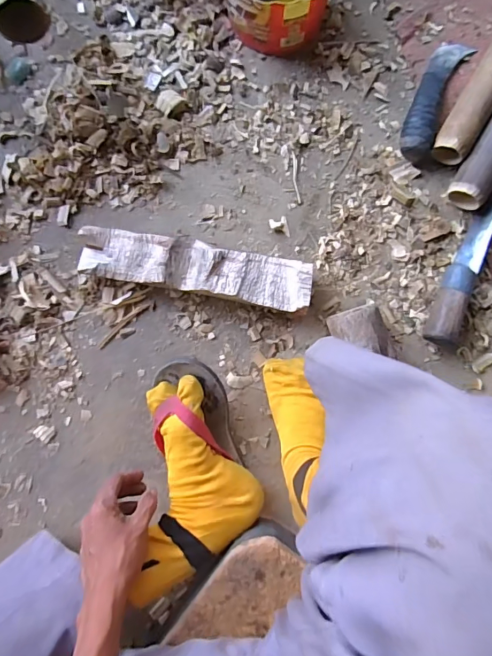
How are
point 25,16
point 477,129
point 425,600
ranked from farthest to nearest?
point 477,129 > point 25,16 > point 425,600

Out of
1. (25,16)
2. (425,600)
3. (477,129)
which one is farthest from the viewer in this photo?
(477,129)

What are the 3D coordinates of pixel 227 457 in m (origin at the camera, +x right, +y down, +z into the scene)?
(-0.024, 0.166, 0.568)

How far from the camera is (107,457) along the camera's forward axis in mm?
592

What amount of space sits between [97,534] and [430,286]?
1.677ft

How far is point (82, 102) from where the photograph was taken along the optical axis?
1.911 ft

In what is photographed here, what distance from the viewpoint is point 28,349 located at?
59.1 cm

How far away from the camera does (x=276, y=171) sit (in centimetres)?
59.8

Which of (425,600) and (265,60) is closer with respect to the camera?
(425,600)

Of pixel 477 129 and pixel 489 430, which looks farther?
pixel 477 129

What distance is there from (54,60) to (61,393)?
0.47 meters

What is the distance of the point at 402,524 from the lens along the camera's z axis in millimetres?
138

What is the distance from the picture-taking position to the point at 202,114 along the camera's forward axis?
23.40 inches

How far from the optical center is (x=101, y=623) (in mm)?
406

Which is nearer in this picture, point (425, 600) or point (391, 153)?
point (425, 600)

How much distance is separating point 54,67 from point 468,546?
728 millimetres

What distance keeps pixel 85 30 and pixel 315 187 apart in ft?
1.34

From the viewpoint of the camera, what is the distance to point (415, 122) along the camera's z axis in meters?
0.57

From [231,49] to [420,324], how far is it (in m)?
0.48

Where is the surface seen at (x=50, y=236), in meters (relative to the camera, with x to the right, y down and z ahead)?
(-0.273, -0.130, 0.596)

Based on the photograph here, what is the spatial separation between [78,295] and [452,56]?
0.65 meters

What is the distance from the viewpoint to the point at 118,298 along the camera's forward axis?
0.59 metres

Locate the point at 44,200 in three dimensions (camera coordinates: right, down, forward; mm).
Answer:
(-280, -179, 588)
